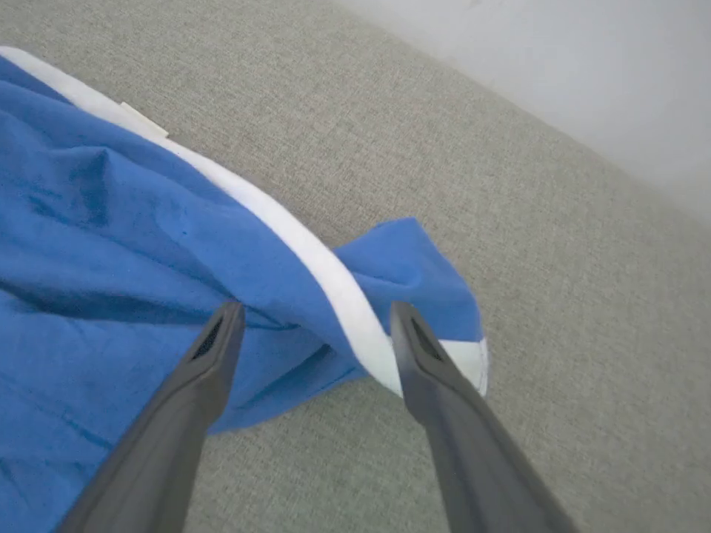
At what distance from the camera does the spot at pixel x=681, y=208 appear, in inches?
8.9 inches
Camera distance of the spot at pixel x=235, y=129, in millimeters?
183 millimeters
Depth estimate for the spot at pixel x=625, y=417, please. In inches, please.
6.1 inches
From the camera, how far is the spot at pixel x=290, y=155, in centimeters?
18.2 centimeters
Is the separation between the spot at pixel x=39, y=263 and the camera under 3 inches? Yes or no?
No
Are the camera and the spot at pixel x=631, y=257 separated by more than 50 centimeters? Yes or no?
No
